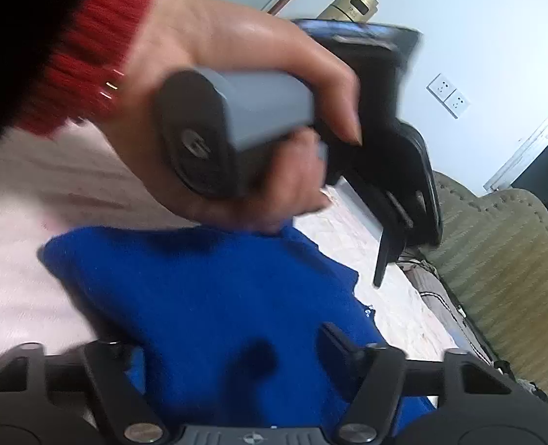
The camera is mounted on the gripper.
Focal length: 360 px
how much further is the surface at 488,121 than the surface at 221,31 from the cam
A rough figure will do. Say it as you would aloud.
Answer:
one hundred twelve centimetres
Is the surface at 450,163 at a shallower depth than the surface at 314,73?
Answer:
no
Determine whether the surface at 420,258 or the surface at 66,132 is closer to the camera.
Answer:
the surface at 66,132
